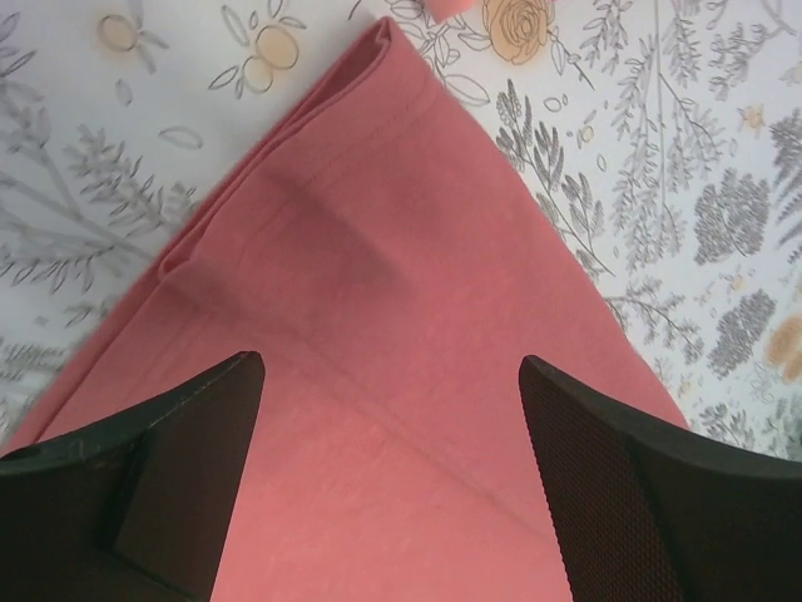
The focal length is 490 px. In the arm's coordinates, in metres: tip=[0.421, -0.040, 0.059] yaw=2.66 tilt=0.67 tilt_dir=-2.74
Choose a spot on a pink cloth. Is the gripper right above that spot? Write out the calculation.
Pink cloth: at (374, 251)
Going straight down, the gripper lands at: (335, 313)
Offset right in the image ≈ 0.016 m
Offset up in the image ≈ 0.023 m
Image right, in the arm's axes = (cos(yaw), sin(yaw)) = (cos(2.66), sin(2.66)) = (-0.886, 0.463)
Image up, in the arm's axes = (-sin(yaw), cos(yaw)) = (-0.463, -0.886)
Move = offset right × image right + offset up × image up = 0.016 × (-0.886, 0.463) + 0.023 × (-0.463, -0.886) = (-0.025, -0.013) m
New position = tip + move = (0.421, -0.040) + (-0.025, -0.013) = (0.396, -0.053) m
Length of the move = √((-0.025)² + (-0.013)²) = 0.028 m
Lined up (within 0.02 m)? 0.028 ≥ 0.02, so no
